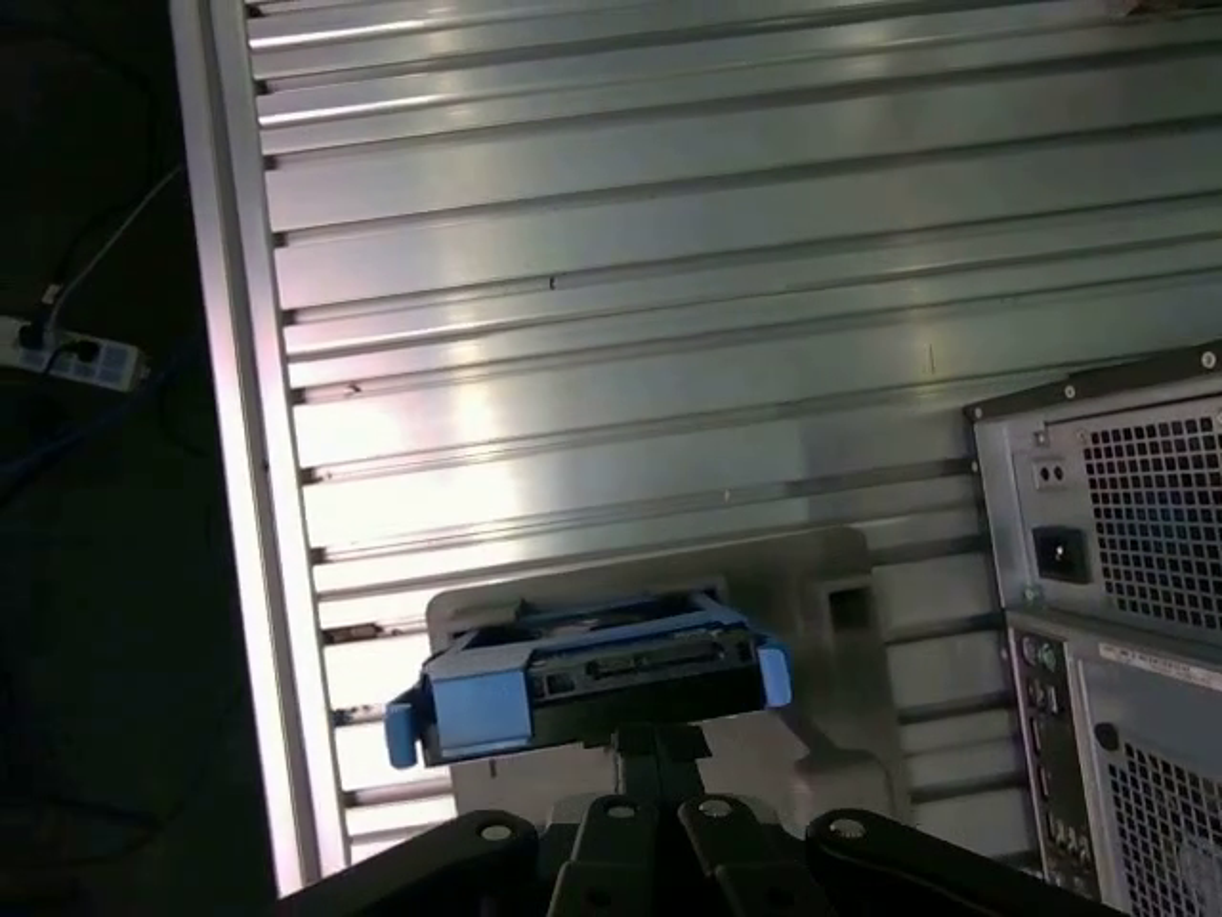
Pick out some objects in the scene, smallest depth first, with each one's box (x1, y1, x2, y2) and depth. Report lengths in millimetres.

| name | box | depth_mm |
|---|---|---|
| gray metal panel | [1010, 611, 1222, 917] | 277 |
| gray metal panel | [978, 352, 1222, 644] | 283 |
| gray metal panel | [176, 0, 1222, 890] | 382 |
| white power strip | [0, 317, 149, 392] | 1186 |

